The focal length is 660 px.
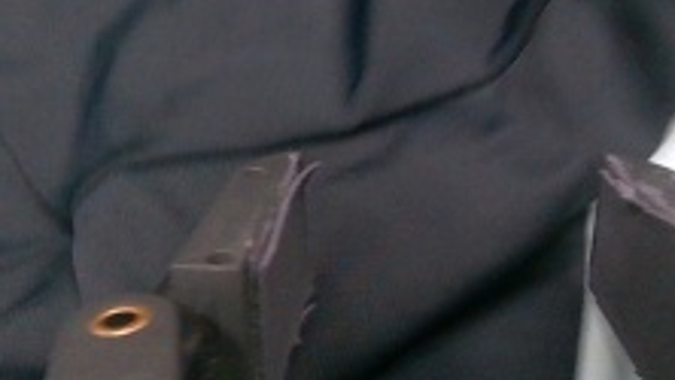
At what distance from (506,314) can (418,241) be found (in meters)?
0.023

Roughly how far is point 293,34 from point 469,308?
0.078 metres

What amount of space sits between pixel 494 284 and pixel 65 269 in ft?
0.292

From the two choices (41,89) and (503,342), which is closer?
(503,342)

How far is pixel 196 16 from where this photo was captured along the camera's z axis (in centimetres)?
16.7

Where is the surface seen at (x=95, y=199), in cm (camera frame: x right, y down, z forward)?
(-5.2, 0.2, 14.8)

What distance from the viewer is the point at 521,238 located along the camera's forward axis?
129 millimetres

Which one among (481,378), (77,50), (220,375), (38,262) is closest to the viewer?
(220,375)

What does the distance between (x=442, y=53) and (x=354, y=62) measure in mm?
21

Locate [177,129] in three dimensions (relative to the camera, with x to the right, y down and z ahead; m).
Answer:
(-0.036, -0.014, 0.154)

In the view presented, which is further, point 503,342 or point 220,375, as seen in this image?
point 503,342

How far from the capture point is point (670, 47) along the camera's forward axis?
143mm

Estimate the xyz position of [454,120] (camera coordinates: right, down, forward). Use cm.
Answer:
(2.7, -1.6, 14.9)

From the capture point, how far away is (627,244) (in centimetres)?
8.5

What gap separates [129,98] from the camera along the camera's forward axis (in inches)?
6.30

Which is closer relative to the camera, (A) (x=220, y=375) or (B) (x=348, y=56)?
(A) (x=220, y=375)

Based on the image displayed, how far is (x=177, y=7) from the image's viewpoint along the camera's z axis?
169 mm

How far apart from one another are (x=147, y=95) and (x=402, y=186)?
2.56 inches

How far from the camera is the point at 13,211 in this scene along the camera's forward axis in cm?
15.0

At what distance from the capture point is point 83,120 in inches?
6.23

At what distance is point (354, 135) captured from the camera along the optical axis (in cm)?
15.0

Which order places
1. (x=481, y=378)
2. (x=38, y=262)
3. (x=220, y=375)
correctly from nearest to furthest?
(x=220, y=375), (x=481, y=378), (x=38, y=262)

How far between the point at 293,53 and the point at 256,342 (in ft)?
0.320
